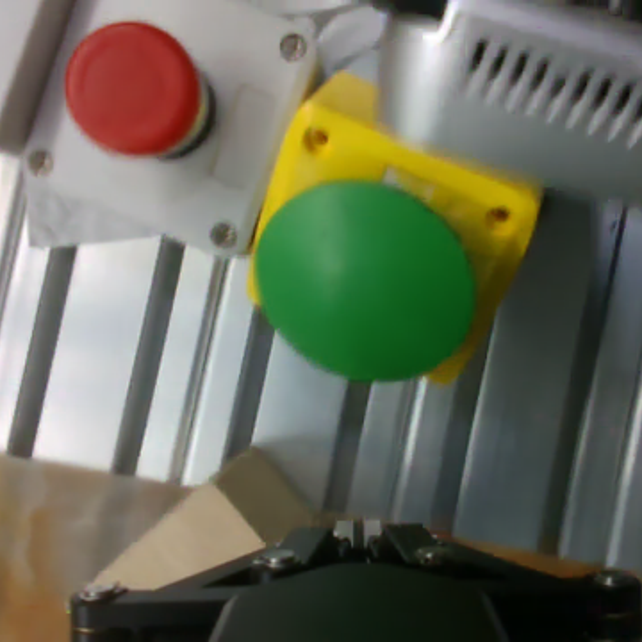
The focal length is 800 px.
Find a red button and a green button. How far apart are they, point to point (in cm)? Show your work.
Red button: at (134, 90), depth ≈ 20.2 cm
Green button: at (362, 275), depth ≈ 20.2 cm
Gap across the image ≈ 7.3 cm
Depth gap = 20.2 − 20.2 = 0.0 cm
Total distance = √(gap across the image² + depth gap²) = √(7.3² + 0.0²) = 7.3 cm
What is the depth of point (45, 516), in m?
0.302
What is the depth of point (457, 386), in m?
0.300
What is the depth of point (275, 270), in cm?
21.1
